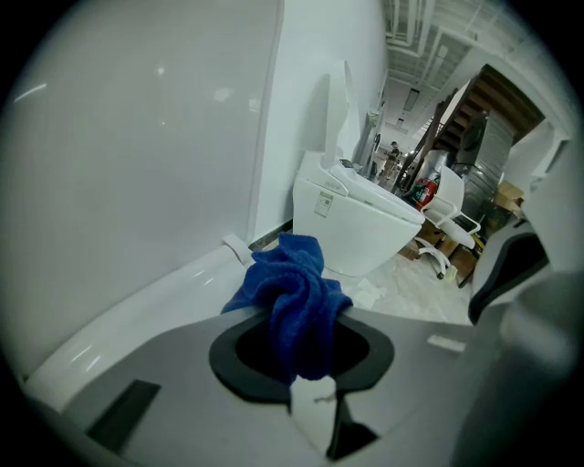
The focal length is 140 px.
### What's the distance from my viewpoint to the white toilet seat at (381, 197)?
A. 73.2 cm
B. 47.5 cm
B.

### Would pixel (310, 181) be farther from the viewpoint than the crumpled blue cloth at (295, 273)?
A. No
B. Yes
B.

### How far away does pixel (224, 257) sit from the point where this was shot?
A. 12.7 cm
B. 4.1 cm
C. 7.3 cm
A.

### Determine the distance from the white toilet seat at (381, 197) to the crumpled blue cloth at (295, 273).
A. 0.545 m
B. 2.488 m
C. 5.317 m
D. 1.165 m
A.

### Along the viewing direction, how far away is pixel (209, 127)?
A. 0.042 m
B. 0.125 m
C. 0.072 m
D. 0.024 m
C.

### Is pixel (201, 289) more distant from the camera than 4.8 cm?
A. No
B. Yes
B.

